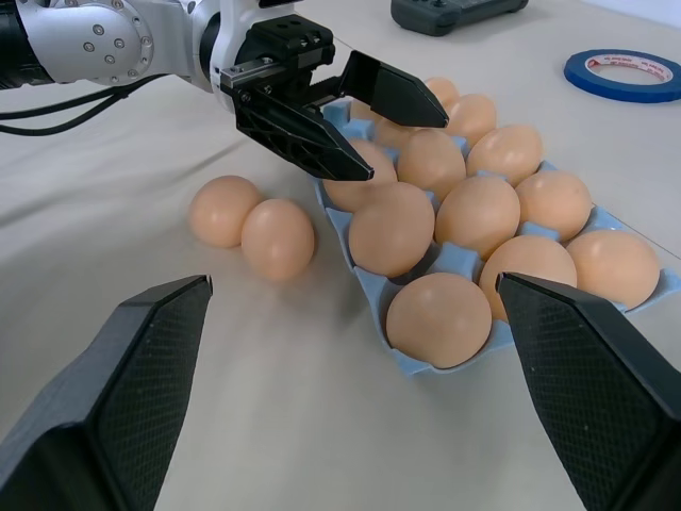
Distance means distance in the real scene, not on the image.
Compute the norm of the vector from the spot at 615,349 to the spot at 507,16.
My estimate is 63.4cm.
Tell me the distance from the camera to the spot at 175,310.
It's roughly 8.1cm from the lens.
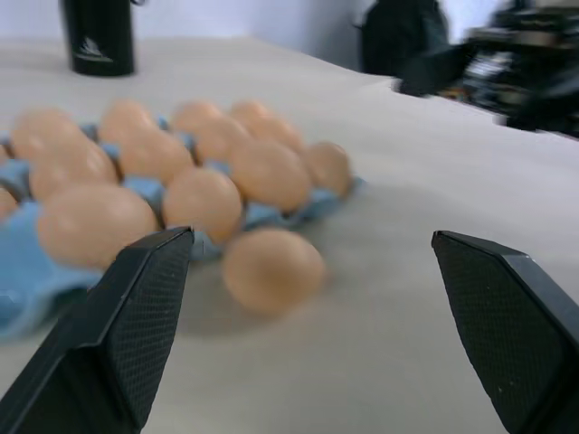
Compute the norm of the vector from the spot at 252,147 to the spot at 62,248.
My estimate is 11.1cm.
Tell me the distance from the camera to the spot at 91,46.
It's roughly 43.3cm from the lens.
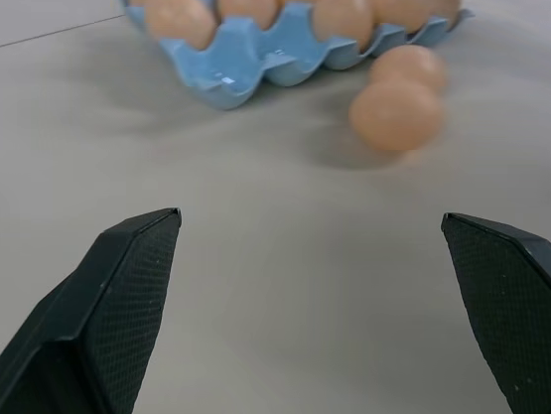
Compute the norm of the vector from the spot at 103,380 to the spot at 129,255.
My estimate is 2.1cm.
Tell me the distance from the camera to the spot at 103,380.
It's roughly 6.2cm from the lens.
